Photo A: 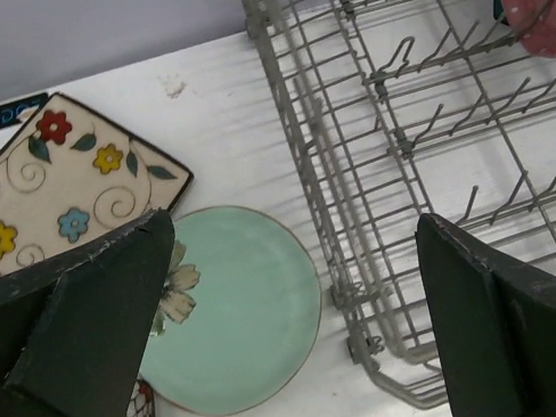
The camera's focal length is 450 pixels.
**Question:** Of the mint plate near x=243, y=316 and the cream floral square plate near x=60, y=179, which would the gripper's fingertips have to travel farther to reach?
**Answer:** the cream floral square plate

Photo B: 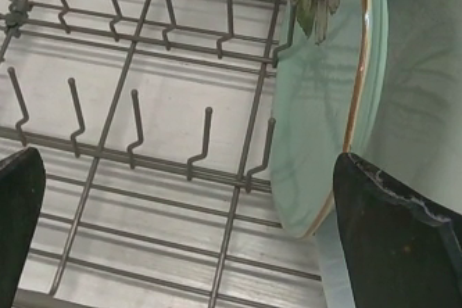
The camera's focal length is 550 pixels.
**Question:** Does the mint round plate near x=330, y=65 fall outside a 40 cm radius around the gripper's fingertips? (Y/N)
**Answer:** N

